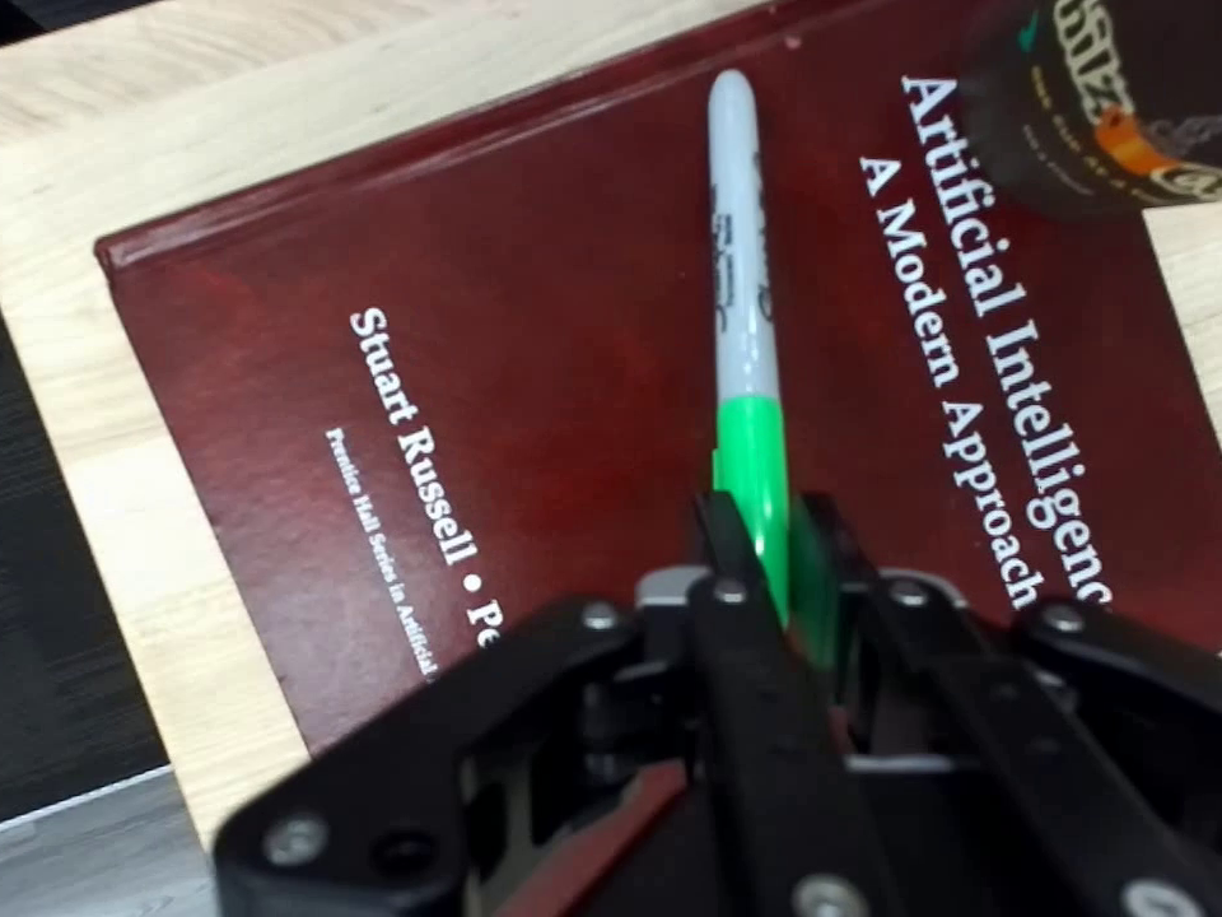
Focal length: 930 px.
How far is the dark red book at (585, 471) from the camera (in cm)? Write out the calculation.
Physical size ≈ 24.1 cm
Edges: (240, 594), (1158, 268)
Apparent size = √((1158 − 240)² + (594 − 268)²) = 974 px
Distance from the camera = focal length × physical size / apparent size = 930 × 24.1 / 974 = 23.0 cm
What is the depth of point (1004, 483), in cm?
23.6
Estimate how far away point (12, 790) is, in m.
1.083
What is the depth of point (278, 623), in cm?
22.1
